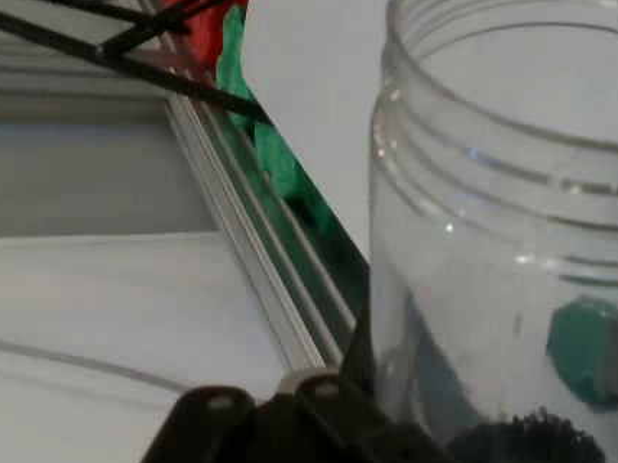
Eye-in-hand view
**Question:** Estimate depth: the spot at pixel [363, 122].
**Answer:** 58.2 cm

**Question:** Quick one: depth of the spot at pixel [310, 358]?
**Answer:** 70.4 cm

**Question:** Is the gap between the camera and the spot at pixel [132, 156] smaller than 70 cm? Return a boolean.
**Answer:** false

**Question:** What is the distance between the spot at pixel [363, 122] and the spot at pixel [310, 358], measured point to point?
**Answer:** 21.6 cm

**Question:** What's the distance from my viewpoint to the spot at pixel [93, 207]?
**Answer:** 93.1 cm

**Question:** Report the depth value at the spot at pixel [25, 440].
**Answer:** 67.5 cm

